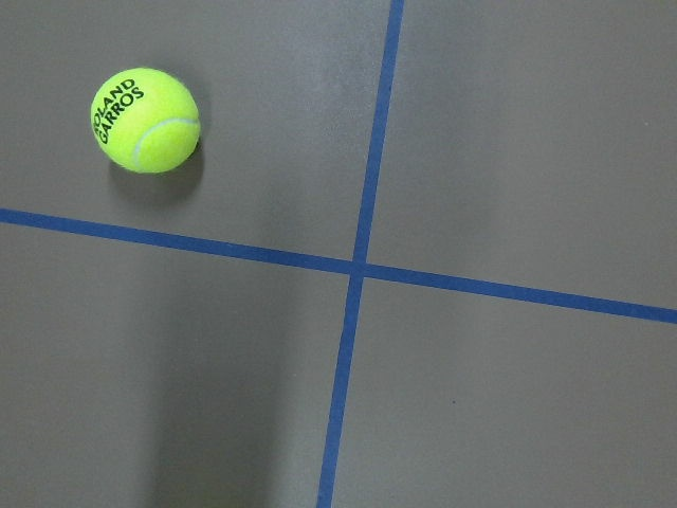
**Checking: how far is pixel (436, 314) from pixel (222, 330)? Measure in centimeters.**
15.3 centimeters

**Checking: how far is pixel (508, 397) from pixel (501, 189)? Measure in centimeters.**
15.0 centimeters

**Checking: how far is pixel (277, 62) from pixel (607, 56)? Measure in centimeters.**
25.3 centimeters

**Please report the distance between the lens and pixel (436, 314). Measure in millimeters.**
352 millimeters

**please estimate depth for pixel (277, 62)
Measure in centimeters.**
37.1 centimeters

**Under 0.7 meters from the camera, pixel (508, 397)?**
yes

